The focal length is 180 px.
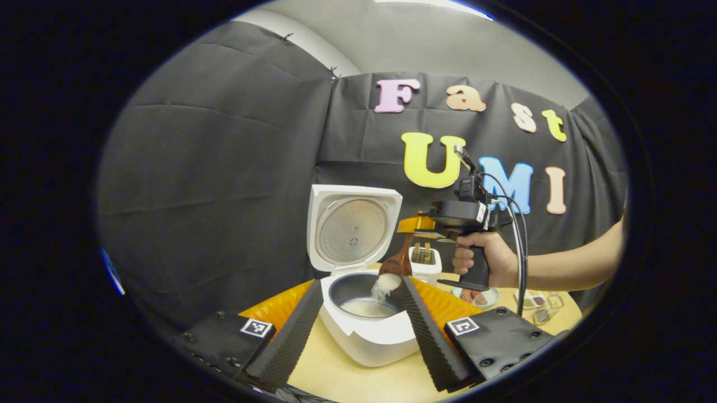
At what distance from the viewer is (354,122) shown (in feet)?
3.47

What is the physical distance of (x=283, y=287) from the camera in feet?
2.85

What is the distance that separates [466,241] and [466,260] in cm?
3.3

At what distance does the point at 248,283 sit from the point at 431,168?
118.5cm

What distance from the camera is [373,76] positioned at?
3.313ft

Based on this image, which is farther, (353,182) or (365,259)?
(353,182)

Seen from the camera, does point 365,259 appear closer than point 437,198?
Yes

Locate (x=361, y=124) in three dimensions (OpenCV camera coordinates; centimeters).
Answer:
(1.0, -58.0, 104.6)

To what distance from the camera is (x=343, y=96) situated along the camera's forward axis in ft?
3.57

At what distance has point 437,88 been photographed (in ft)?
2.79

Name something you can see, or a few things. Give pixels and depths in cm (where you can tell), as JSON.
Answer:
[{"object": "wooden spoon", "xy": [396, 262]}, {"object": "inner pot", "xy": [358, 288], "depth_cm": 50.0}, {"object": "wire basket", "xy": [545, 307]}, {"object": "toaster", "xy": [424, 262], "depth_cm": 59.4}, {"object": "white rice cooker", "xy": [370, 339]}]

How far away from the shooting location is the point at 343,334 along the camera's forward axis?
275 millimetres

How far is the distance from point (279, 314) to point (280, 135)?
37.49 inches

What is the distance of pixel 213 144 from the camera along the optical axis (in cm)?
49.9

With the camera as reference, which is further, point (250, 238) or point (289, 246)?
point (289, 246)

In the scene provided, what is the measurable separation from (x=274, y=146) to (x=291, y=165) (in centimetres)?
15.9

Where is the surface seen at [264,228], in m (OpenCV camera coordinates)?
(-0.468, 0.137, 0.785)

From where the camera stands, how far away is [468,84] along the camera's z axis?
76.3cm
